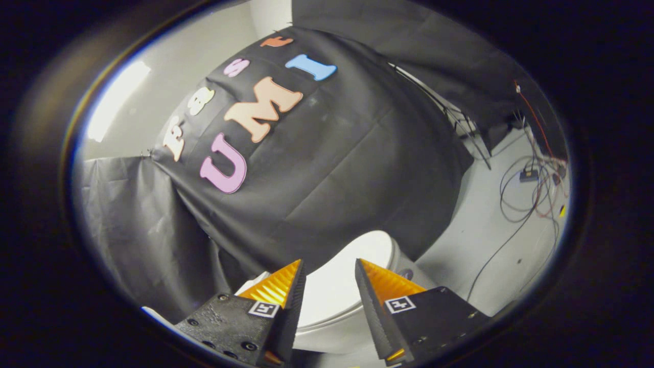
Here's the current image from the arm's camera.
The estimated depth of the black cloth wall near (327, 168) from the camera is 66.7 cm.
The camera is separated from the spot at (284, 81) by 64.6 cm.
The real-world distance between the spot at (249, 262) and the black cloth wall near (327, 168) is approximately 65.6 cm.
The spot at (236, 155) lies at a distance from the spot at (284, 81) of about 49.9 cm.
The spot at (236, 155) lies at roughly 70.8 cm from the camera.
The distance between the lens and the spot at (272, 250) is 70.3 cm.
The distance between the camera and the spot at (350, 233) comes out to 67.0 cm.
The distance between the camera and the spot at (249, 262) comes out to 66.9 cm.
